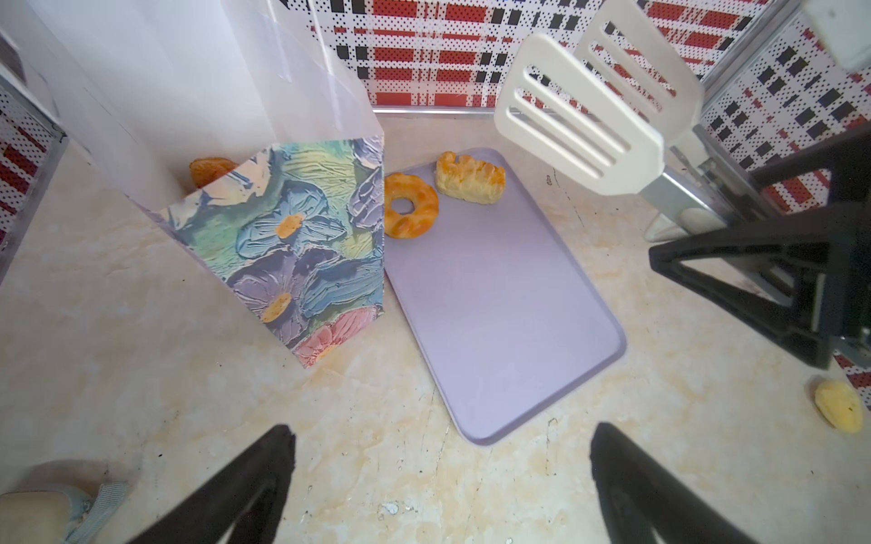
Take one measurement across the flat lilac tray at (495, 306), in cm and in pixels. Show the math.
Physical span ≈ 27.7 cm
Edge pixels: (434, 225), (556, 401)
Apparent span = √((556 − 434)² + (401 − 225)²) = 214 px
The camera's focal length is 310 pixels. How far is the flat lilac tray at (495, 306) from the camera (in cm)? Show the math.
Depth = focal length × physical span ÷ apparent span = 310 × 27.7 ÷ 214 = 40.1 cm
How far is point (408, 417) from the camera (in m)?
0.349
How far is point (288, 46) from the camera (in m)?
0.208
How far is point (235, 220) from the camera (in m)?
0.155
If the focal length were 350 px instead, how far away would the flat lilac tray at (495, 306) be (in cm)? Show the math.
Depth = focal length × physical span ÷ apparent span = 350 × 27.7 ÷ 214 = 45.3 cm
